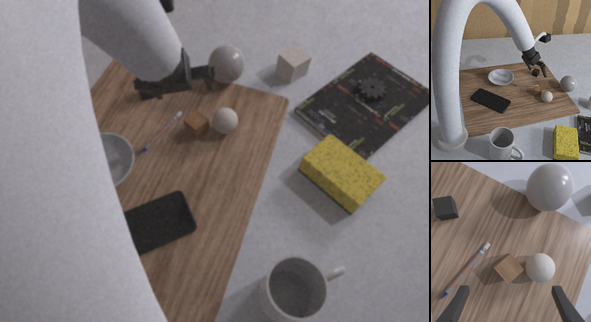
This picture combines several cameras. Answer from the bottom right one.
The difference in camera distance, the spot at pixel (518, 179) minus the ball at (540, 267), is 5.2 cm.
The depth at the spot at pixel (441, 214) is 18.2 cm.
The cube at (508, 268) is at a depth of 18.6 cm.
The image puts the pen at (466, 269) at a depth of 19.8 cm.
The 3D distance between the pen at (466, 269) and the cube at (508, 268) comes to 6.3 cm.
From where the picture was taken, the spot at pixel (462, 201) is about 21.3 cm away.
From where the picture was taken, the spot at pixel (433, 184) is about 20.8 cm away.
